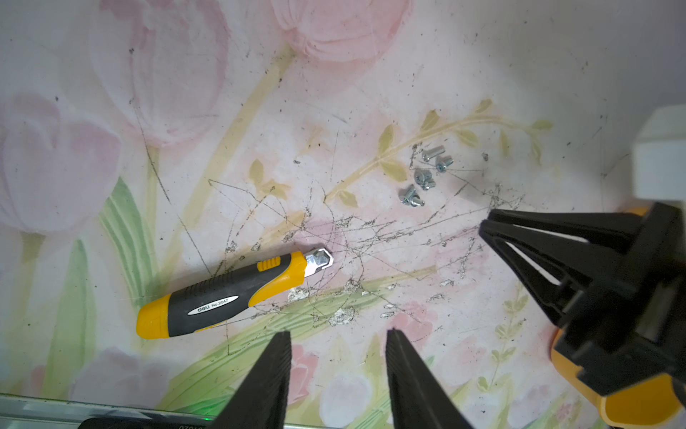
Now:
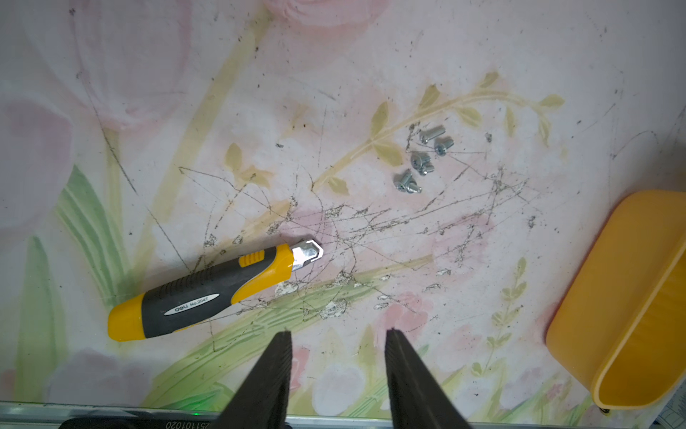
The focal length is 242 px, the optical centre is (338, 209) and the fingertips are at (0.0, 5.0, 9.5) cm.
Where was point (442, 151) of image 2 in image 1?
[442, 169]
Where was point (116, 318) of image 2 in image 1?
[144, 316]
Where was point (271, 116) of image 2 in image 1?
[290, 136]
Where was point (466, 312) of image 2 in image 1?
[469, 324]
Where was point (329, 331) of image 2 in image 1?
[338, 339]
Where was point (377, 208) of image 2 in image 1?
[384, 220]
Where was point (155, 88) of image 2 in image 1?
[193, 112]
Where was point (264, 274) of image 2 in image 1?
[279, 279]
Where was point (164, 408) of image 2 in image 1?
[177, 411]
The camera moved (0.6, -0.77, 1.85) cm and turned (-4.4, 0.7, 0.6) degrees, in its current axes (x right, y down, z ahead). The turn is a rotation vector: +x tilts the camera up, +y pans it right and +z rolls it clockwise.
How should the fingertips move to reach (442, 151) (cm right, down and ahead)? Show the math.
In image 1: (442, 169)
Lens distortion: small
Without the rotation = (442, 169) rotated by (4.4, -0.7, -0.6) degrees = (440, 149)
Shift in x = 440 - 442 = -2 px, too small to triangulate
Depth by eye ~ 21.1 cm
Right of the camera ~ 9.1 cm
Down from the camera ~ -4.7 cm
Offset = (right, down, depth) - fingertips = (9.1, -4.7, 21.1) - (0.0, 5.0, 9.5) = (9.1, -9.7, 11.6) cm
Is that point where the fingertips would close? no
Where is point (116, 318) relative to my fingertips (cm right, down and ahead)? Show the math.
In image 1: (144, 316)
Lens distortion: small
Without the rotation = (144, 316) rotated by (4.4, -0.7, -0.6) degrees = (146, 297)
Shift in x = 146 - 116 = 30 px
Pixels from centre = 146 - 338 = -192 px
Depth = (focal length * move right - pixels from centre * move ahead) / shift = (242 * 0.6 - (-192) * 1.85) / 30 = (145.2 - (-355.2)) / 30 = 500.4 / 30 = 16.7 cm
Right of the camera ~ -15.4 cm
Down from the camera ~ 7.1 cm
Offset = (right, down, depth) - fingertips = (-15.4, 7.1, 16.7) - (0.0, 5.0, 9.5) = (-15.4, 2.1, 7.2) cm
Is that point where the fingertips would close? no
